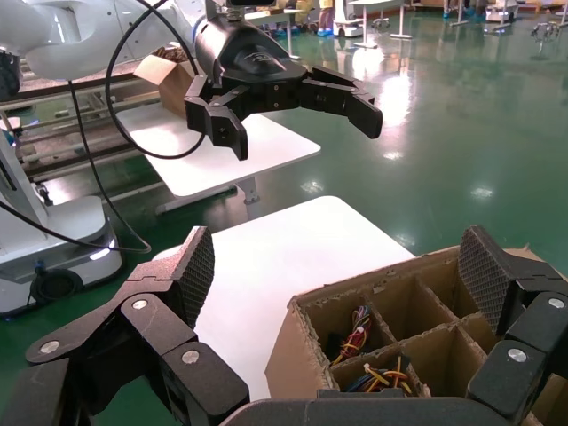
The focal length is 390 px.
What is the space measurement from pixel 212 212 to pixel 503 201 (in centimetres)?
180.4

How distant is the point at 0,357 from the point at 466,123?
3474 millimetres

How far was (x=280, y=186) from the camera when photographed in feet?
8.801

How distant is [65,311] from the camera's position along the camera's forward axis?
1.875 m

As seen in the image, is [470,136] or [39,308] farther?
[470,136]

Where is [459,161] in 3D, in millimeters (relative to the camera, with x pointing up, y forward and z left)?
(380, 2747, -1283)

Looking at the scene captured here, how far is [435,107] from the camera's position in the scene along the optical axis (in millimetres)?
3631

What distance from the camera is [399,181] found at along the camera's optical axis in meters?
2.596

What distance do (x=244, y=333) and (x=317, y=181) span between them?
196.0 cm

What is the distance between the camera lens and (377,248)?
1025 millimetres

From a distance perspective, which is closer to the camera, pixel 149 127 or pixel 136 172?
pixel 149 127

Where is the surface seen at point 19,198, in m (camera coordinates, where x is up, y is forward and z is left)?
(0.067, 1.853, 1.211)

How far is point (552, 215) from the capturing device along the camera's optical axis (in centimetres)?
212.6

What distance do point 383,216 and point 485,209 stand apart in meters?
0.613

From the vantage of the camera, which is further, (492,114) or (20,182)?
(492,114)

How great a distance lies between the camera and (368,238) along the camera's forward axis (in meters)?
1.063

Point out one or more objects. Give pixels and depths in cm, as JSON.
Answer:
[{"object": "white tabletop", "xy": [286, 253], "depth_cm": 104.1}]

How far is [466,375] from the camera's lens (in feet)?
1.440
